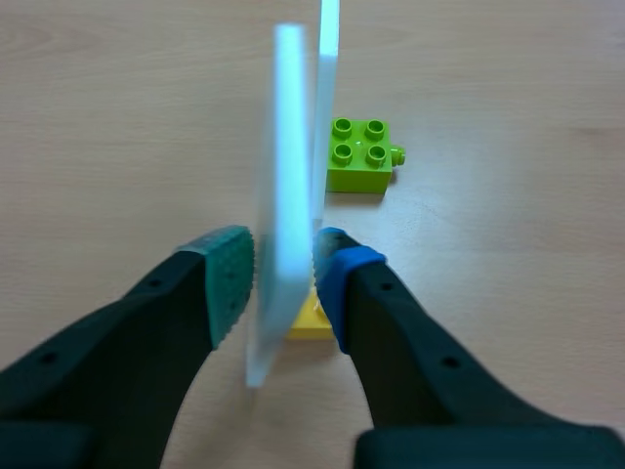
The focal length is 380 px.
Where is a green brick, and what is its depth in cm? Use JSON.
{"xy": [360, 169], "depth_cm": 18.2}
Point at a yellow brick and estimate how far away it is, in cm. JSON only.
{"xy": [308, 320], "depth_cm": 15.7}
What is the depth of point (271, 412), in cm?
16.0
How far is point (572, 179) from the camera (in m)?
0.210
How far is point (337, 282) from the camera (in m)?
0.100
